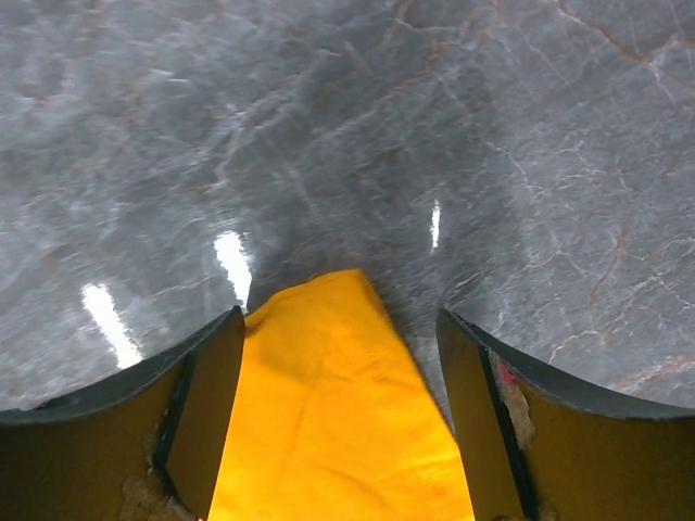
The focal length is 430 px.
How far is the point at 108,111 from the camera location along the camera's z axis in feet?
0.466

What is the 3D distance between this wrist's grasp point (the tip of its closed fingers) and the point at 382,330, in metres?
0.018

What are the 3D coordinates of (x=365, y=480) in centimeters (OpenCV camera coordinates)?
(0.8, 9.1, 17.5)

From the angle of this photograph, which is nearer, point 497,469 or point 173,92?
point 497,469

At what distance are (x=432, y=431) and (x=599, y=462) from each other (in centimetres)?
11.9

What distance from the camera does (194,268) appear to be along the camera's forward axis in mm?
156

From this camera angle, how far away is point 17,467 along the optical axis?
1.98 inches

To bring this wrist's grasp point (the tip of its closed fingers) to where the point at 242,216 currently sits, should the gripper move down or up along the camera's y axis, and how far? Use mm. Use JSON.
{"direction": "up", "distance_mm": 37}

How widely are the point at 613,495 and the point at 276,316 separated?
12.0 centimetres

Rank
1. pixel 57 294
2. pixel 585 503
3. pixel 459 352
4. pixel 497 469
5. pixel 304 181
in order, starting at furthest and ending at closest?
pixel 57 294 > pixel 304 181 > pixel 459 352 > pixel 497 469 > pixel 585 503

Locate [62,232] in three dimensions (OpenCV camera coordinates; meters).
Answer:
(-0.105, -0.011, 0.156)

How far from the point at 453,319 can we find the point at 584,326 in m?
0.056

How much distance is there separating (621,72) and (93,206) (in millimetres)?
180

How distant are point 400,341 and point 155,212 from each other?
10.0 centimetres

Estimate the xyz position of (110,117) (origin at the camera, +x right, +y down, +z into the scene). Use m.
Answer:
(-0.080, -0.049, 0.143)

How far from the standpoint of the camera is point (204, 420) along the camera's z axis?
10.6cm

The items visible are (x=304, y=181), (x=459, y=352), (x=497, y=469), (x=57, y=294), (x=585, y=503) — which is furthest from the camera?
(x=57, y=294)

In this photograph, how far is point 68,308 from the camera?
16.6 centimetres

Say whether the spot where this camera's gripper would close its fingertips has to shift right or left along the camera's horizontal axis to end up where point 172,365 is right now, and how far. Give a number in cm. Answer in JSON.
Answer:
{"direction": "left", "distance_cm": 3.7}

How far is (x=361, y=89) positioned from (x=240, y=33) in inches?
1.64

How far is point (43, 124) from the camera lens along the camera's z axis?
0.145 metres

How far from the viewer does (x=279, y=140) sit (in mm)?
141

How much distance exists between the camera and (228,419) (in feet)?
0.419

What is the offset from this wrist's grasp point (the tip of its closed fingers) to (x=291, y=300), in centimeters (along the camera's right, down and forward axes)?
(-1.8, -0.7, 0.8)

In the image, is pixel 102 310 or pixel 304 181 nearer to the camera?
pixel 304 181

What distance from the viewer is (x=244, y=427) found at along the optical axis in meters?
0.172

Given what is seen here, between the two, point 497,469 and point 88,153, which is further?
point 88,153
